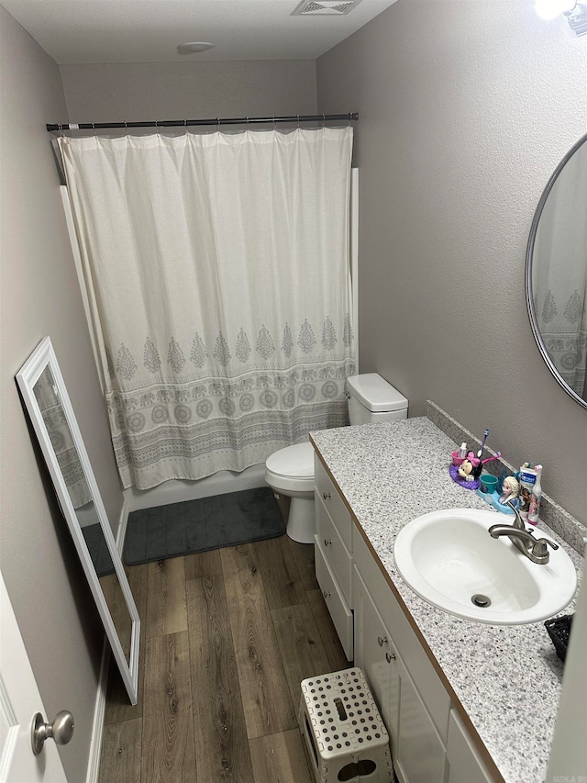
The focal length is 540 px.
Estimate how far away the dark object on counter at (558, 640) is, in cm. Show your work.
Edge pixels: (570, 614), (562, 663)
Physical size ≈ 10.6 cm
Size in pixels = √((570 - 562)² + (663 - 614)²) = 50 px
Distance = focal length × physical size / size in pixels = 540 × 10.6 / 50 = 114.5 cm
